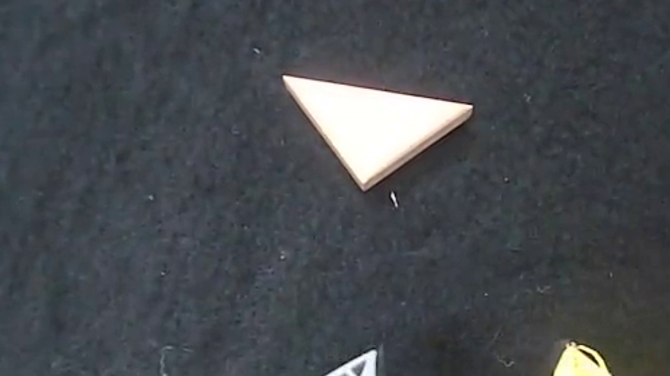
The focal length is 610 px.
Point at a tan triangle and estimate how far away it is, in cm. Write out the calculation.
Pixel: (376, 124)
Edge pixels: (362, 189), (378, 90)
Apparent size = sqrt((378 - 362)^2 + (189 - 90)^2) = 100 px
Actual size: about 2.7 cm
Depth = focal length * actual size / apparent size = 610 * 2.7 / 100 = 16.5 cm
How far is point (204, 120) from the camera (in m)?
0.164
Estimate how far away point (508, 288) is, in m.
0.158
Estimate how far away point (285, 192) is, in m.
0.161
